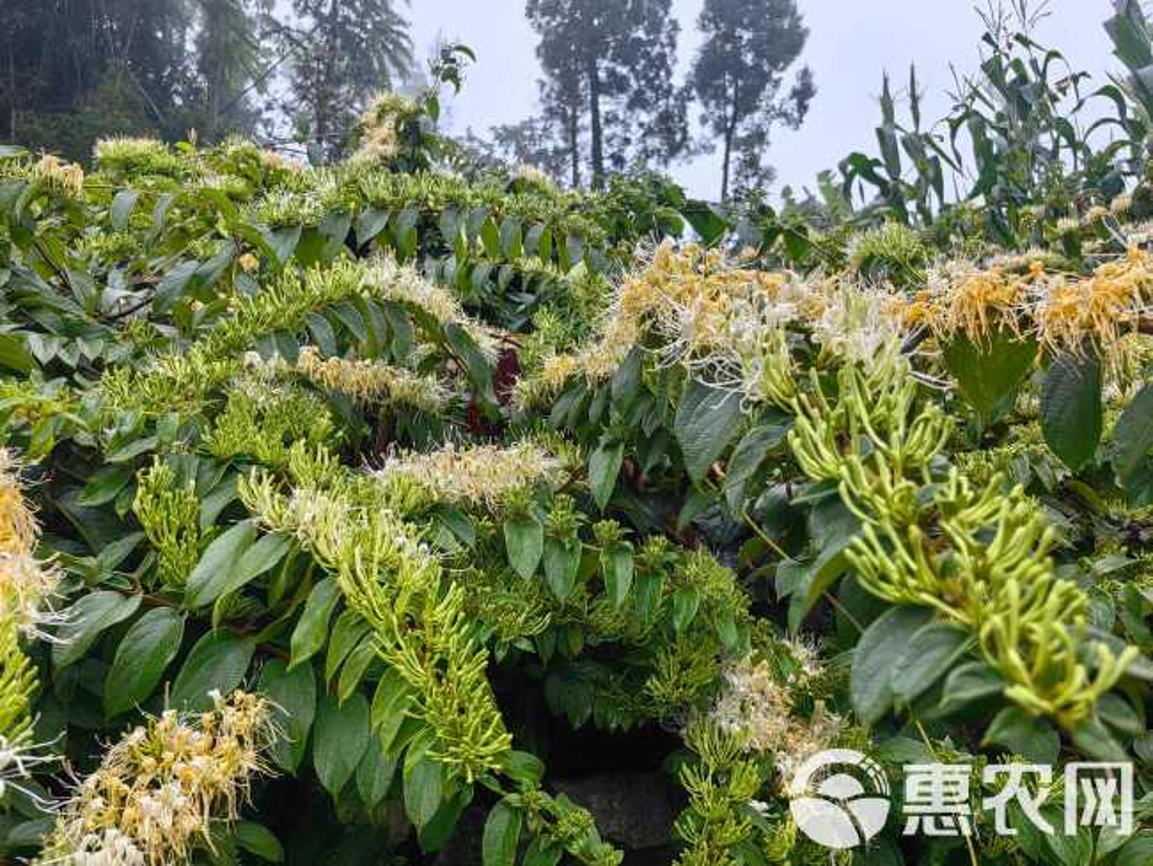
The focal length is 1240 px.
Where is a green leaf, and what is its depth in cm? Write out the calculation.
Location: (882, 659)
Edges: (857, 714), (905, 607)
Apparent size = sqrt((905 - 857)^2 + (714 - 607)^2) = 117 px
Real size ≈ 8.0 cm
Distance = focal length * real size / apparent size = 1240 * 8.0 / 117 = 84.8 cm
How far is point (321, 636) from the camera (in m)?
1.164
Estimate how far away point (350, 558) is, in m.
1.091
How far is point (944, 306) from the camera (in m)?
1.200
